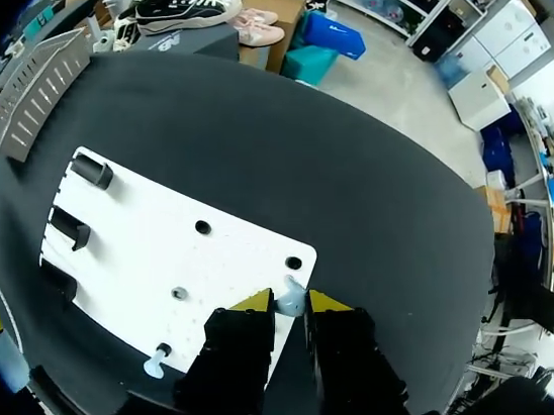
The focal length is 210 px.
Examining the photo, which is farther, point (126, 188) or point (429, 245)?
point (429, 245)

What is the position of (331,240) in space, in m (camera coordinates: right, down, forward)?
(0.051, 0.032, 0.196)

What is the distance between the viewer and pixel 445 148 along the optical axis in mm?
1329

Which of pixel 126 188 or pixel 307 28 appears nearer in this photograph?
pixel 126 188

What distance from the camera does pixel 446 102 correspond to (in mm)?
1540

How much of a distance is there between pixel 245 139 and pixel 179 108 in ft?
0.289

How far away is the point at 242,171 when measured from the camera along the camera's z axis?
197 mm

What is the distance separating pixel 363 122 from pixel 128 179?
27.2 centimetres

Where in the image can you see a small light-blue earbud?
(288,297)

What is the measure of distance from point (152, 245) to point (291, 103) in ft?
0.679

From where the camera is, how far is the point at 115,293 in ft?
0.474

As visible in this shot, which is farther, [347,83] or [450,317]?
[347,83]

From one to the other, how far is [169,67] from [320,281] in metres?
0.318

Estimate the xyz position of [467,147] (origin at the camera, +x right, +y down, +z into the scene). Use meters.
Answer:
(1.884, -0.613, 1.430)

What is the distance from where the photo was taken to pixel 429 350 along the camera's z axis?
185 mm

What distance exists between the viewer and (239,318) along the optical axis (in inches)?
3.35

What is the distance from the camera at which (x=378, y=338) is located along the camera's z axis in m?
0.181

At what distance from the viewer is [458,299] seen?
0.209 meters

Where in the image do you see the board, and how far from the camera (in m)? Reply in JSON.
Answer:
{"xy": [165, 249], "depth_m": 0.163}
